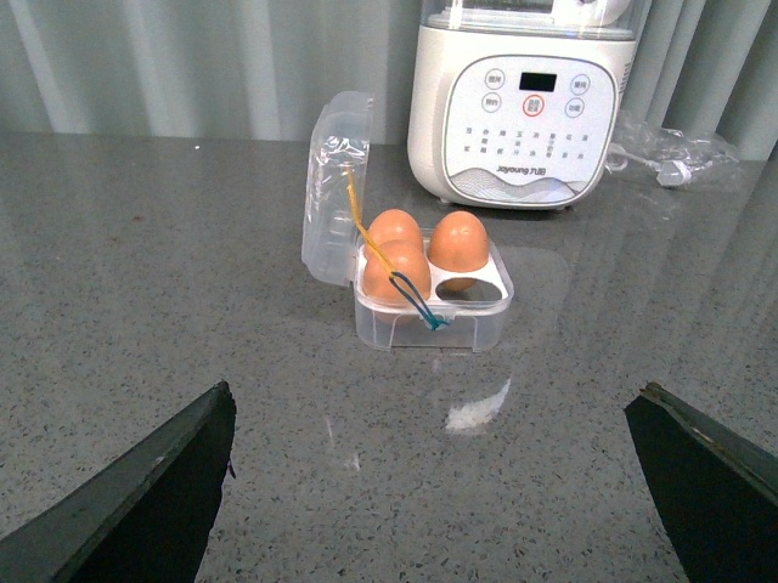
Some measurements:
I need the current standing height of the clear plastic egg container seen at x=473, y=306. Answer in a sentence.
The clear plastic egg container seen at x=473, y=306 stands 143 mm high.

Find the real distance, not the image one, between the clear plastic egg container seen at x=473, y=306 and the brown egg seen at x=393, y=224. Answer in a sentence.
The distance from the clear plastic egg container seen at x=473, y=306 to the brown egg seen at x=393, y=224 is 81 mm.

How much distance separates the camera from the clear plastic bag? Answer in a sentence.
The range from the camera to the clear plastic bag is 603 mm.

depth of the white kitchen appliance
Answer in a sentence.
Along the camera's viewing axis, the white kitchen appliance is 424 mm out.

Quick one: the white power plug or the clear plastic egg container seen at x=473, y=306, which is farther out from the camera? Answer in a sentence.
Of the pair the clear plastic egg container seen at x=473, y=306 and the white power plug, the one farther out is the white power plug.

